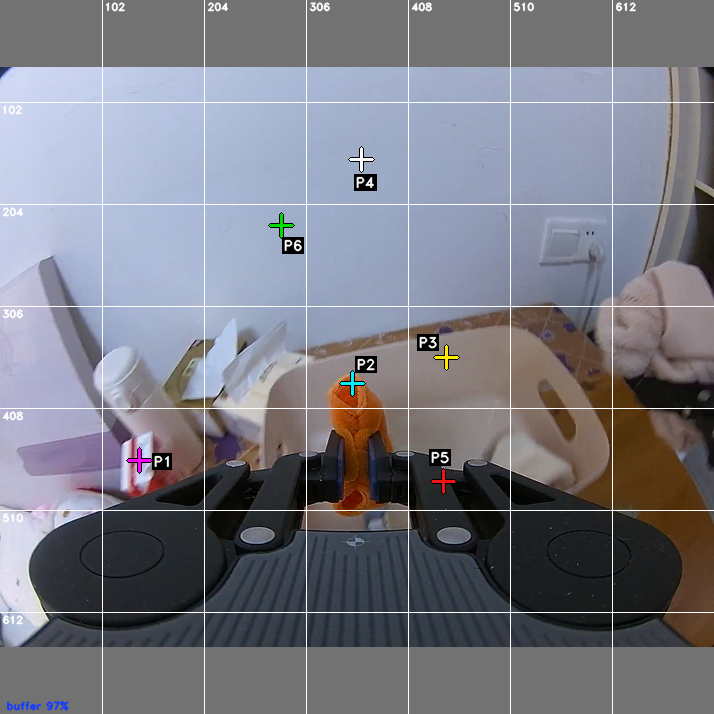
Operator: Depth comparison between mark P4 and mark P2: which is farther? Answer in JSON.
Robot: {"value": "mark P4"}
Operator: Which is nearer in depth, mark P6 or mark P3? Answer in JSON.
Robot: {"value": "mark P3"}
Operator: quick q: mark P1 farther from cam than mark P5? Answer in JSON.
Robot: {"value": true}
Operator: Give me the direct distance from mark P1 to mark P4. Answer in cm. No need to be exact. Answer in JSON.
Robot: {"value_cm": 44}
